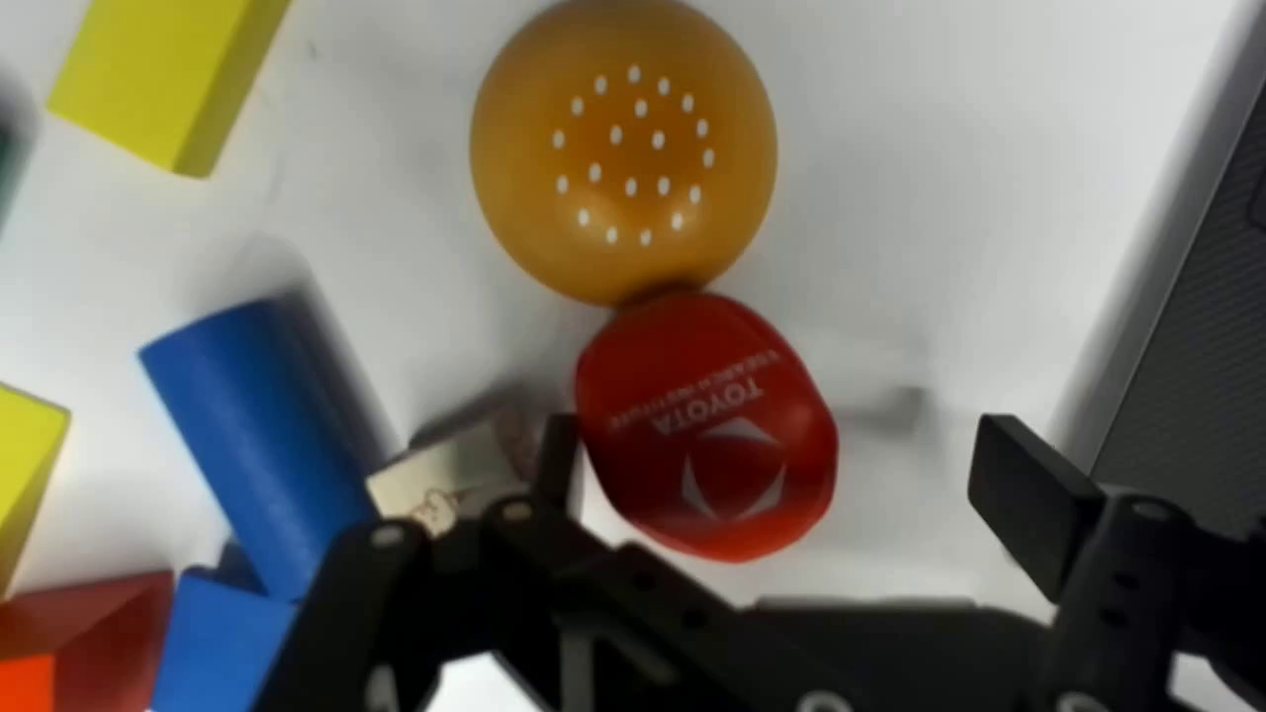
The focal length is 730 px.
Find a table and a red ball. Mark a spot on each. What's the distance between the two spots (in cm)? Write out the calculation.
Table: pixel (941, 199), depth ~ 18.1 cm
Red ball: pixel (707, 425), depth ~ 14.3 cm
Offset across the image ~ 8.1 cm
Depth offset = 18.1 - 14.3 = 3.8 cm
Total distance = sqrt(offset across the image**2 + depth offset**2) = sqrt(8.1**2 + 3.8**2) = 8.9 cm
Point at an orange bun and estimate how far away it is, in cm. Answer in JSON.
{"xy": [622, 149], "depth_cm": 14.8}
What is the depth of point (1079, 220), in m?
0.18
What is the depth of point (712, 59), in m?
0.15
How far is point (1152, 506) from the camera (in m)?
0.12
